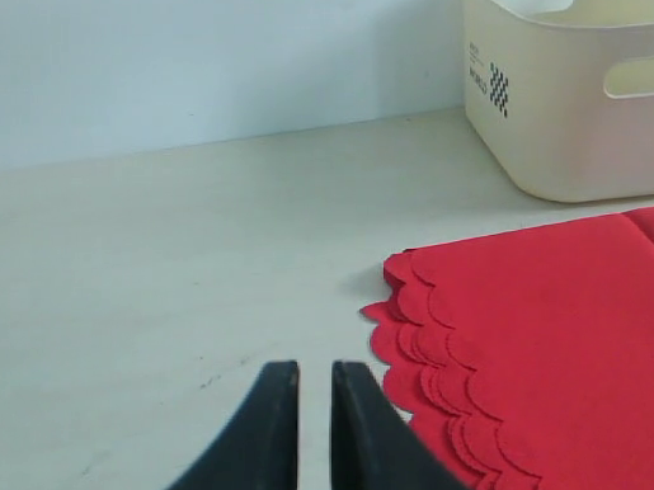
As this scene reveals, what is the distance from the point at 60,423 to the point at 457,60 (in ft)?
1.749

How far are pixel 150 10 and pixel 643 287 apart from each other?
0.493 meters

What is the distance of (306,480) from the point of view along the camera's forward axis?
0.315 metres

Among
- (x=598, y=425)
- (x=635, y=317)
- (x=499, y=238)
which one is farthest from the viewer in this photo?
(x=499, y=238)

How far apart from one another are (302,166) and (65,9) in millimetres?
270

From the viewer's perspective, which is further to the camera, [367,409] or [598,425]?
[598,425]

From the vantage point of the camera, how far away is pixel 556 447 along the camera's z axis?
0.313m

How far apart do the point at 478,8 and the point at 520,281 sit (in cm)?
30.9

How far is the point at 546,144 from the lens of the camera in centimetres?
51.8

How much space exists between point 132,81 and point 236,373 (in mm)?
387

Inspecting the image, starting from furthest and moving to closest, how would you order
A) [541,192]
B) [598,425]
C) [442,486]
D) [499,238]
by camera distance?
[541,192]
[499,238]
[598,425]
[442,486]

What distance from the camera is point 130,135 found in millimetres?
672

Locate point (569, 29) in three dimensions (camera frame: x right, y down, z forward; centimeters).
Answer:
(17.3, -15.4, 45.4)

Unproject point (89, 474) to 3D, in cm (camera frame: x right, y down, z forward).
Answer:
(-12.5, 12.1, 33.1)

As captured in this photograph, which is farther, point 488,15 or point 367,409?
point 488,15

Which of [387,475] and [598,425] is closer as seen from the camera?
[387,475]

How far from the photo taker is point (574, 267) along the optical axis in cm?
42.8

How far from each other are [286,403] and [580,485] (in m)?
0.247

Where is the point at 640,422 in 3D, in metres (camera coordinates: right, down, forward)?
(0.157, 0.089, 0.322)

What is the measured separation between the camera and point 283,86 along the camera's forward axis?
67.0 centimetres

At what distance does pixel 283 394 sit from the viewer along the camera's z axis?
0.101m

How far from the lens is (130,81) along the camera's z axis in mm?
641

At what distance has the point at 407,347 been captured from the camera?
381mm
